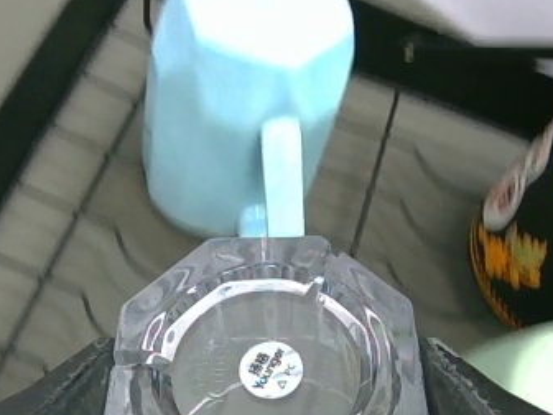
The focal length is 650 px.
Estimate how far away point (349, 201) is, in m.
0.33
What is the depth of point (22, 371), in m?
0.27
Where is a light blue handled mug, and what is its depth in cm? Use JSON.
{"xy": [252, 40], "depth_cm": 21.0}
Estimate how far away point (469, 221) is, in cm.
33.2
